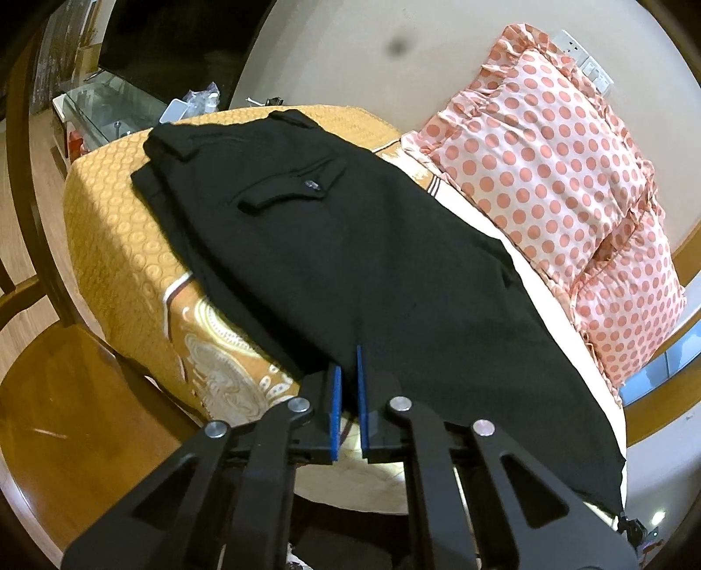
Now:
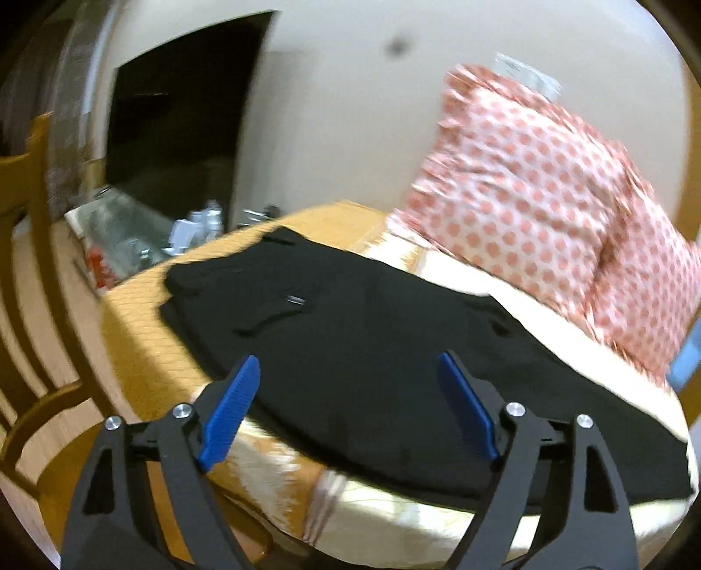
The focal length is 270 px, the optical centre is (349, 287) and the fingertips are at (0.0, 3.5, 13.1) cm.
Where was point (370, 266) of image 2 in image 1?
[389, 170]
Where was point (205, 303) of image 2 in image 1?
[195, 169]
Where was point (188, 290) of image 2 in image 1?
[174, 154]
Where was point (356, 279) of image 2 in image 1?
[377, 180]
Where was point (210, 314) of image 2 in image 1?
[202, 181]
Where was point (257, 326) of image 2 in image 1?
[261, 204]
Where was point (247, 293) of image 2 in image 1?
[251, 164]
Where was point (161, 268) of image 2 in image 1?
[144, 133]
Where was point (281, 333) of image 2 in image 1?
[286, 218]
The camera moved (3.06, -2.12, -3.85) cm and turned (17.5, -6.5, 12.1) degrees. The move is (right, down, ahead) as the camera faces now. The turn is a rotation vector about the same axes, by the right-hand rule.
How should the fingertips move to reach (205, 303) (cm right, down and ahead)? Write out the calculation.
Match in image 1: (195, 169)
Lens distortion: too large to triangulate
Depth by eye ≈ 19.6 cm
Right of the camera ≈ -11.7 cm
Down from the camera ≈ 1.3 cm
From the fingertips = (right, down, depth) - fingertips = (-11.7, 1.3, 19.6) - (0.0, 3.5, 13.1) = (-11.7, -2.2, 6.5) cm
Is that point where the fingertips would close? no
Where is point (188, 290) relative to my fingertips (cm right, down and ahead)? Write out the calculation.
Match in image 1: (174, 154)
Lens distortion: too large to triangulate
Depth by eye ≈ 19.8 cm
Right of the camera ≈ -13.6 cm
Down from the camera ≈ 0.3 cm
From the fingertips = (right, down, depth) - fingertips = (-13.6, 0.3, 19.8) - (0.0, 3.5, 13.1) = (-13.6, -3.2, 6.7) cm
Is that point where the fingertips would close? no
